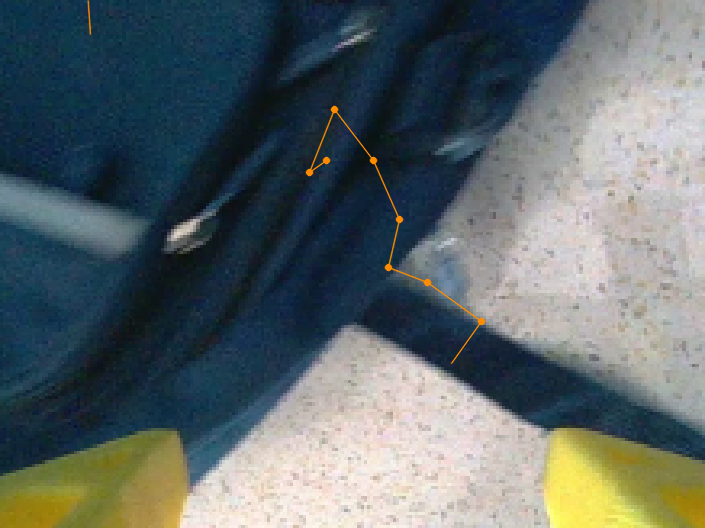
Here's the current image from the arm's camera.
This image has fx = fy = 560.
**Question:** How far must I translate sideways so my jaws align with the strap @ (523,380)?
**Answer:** 59 mm right

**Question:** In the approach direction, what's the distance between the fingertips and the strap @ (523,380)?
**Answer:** 92 mm

